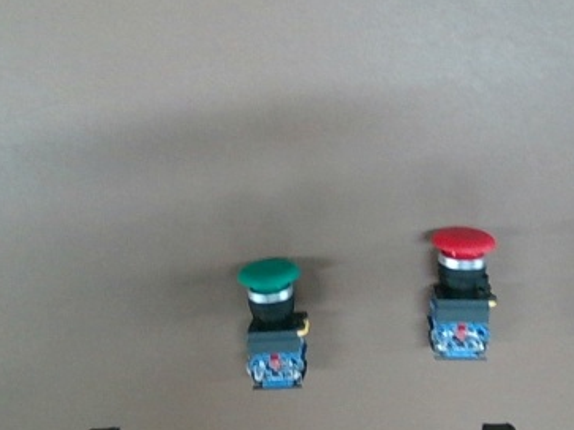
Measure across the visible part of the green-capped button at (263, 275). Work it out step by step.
Real size ≈ 3.7 cm
Opposite edges: (239, 280), (299, 270)
Size in pixels = √((299 − 239)² + (280 − 270)²) = 61 px
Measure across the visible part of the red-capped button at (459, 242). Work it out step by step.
Real size ≈ 3.7 cm
Opposite edges: (432, 242), (495, 242)
Size in pixels = 495 − 432 = 63 px
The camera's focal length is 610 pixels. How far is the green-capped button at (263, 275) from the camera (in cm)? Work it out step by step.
Distance = focal length × real size / size in pixels = 610 × 3.7 / 61 = 37.0 cm
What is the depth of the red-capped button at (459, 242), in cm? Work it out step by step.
Distance = focal length × real size / size in pixels = 610 × 3.7 / 63 = 35.8 cm
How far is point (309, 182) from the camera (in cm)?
38.6
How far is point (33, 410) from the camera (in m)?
0.426
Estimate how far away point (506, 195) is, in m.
0.383
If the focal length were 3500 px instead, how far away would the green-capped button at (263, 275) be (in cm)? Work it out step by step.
Distance = focal length × real size / size in pixels = 3500 × 3.7 / 61 = 212.3 cm
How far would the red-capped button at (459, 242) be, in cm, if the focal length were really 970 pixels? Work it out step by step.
Distance = focal length × real size / size in pixels = 970 × 3.7 / 63 = 57.0 cm
